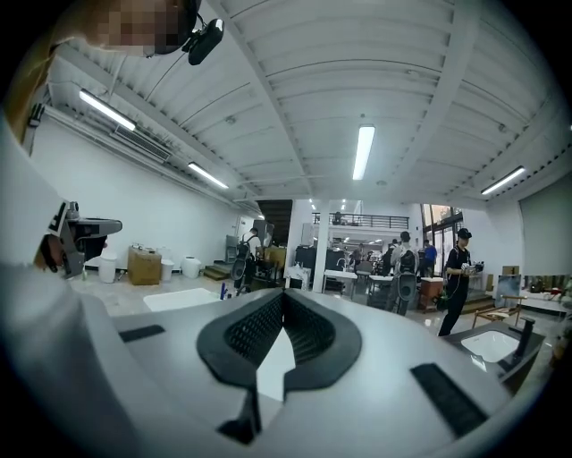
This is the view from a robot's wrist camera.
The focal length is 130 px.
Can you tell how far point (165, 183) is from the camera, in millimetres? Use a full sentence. The depth of point (165, 183) is 2495 millimetres.
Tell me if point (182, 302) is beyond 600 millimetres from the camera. yes
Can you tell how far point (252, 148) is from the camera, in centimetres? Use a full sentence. The camera is separated from point (252, 148) by 214.7 centimetres.
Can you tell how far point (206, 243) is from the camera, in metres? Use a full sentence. The distance between the lens and point (206, 243) is 3.894 metres.
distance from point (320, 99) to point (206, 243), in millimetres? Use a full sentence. The 3D distance between point (320, 99) and point (206, 243) comes to 4467 millimetres.
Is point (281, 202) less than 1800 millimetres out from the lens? no
